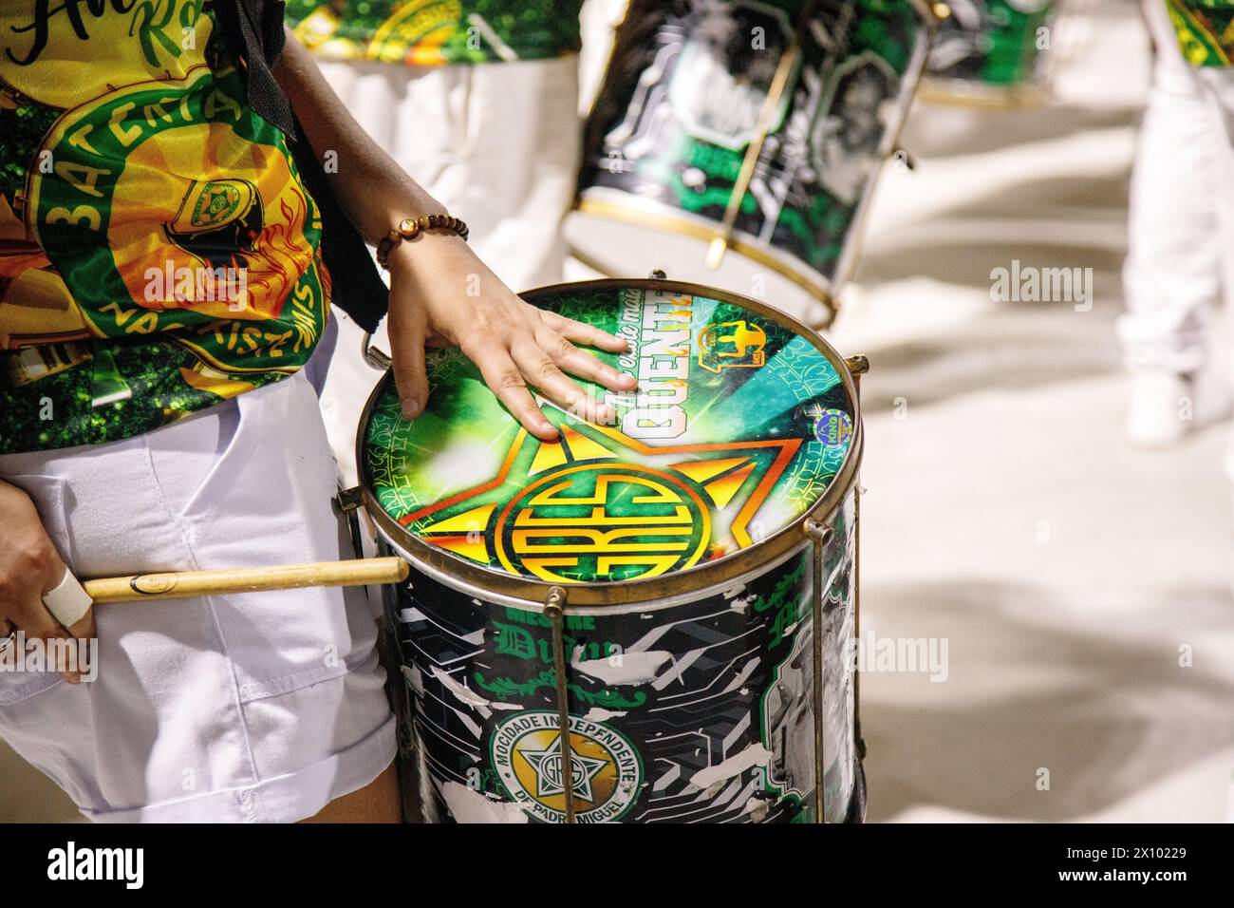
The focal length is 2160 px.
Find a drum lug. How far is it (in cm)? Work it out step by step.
Position in the image: (562, 690)
Endpoints: (554, 587), (569, 822)
Span in pixels = √((569 − 554)² + (822 − 587)²) = 235 px
True span ≈ 14.5 cm
Depth = focal length × true span / span in pixels = 2160 × 14.5 / 235 = 133.3 cm
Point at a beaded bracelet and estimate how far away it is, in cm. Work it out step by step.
Position in the image: (415, 231)
Endpoints: (378, 247), (457, 217)
Span in pixels = √((457 − 378)² + (247 − 217)²) = 85 px
True span ≈ 5.9 cm
Depth = focal length × true span / span in pixels = 2160 × 5.9 / 85 = 149.9 cm
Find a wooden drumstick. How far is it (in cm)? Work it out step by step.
Position in the image: (247, 580)
Endpoints: (86, 591), (407, 568)
Span in pixels = √((407 − 86)² + (591 − 568)²) = 322 px
True span ≈ 19.7 cm
Depth = focal length × true span / span in pixels = 2160 × 19.7 / 322 = 132.1 cm
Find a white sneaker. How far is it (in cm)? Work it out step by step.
Position in the image: (1159, 407)
Endpoints: (1149, 447), (1168, 372)
Span in pixels = √((1168 − 1149)² + (447 − 372)²) = 77 px
True span ≈ 9.3 cm
Depth = focal length × true span / span in pixels = 2160 × 9.3 / 77 = 260.9 cm
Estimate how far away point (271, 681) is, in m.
1.380
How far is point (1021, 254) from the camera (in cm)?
307.5
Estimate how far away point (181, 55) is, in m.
1.309
